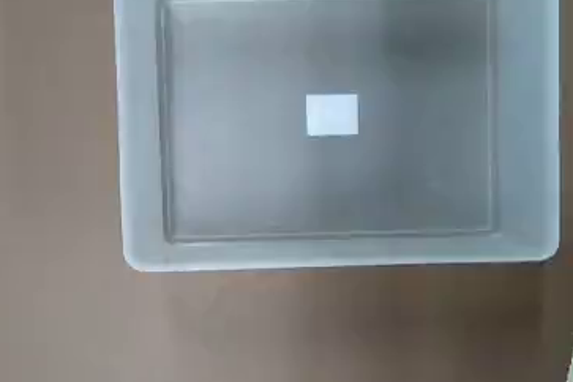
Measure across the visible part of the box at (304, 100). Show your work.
True span ≈ 32.5 cm
Endpoints: (119, 106), (559, 94)
Span in pixels = √((559 − 119)² + (106 − 94)²) = 440 px
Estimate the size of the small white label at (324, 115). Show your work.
True span ≈ 4.7 cm
Endpoints: (305, 115), (357, 115)
Span in pixels = 357 − 305 = 52 px
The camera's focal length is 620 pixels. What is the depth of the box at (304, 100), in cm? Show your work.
Depth = focal length × true span / span in pixels = 620 × 32.5 / 440 = 45.8 cm
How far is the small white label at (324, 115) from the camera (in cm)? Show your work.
Depth = focal length × true span / span in pixels = 620 × 4.7 / 52 = 56.0 cm
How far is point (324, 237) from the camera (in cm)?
55.4
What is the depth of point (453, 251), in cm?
47.9
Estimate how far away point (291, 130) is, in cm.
54.9
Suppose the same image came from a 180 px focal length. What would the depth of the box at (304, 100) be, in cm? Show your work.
Depth = focal length × true span / span in pixels = 180 × 32.5 / 440 = 13.3 cm
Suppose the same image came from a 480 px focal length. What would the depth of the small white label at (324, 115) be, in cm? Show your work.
Depth = focal length × true span / span in pixels = 480 × 4.7 / 52 = 43.4 cm
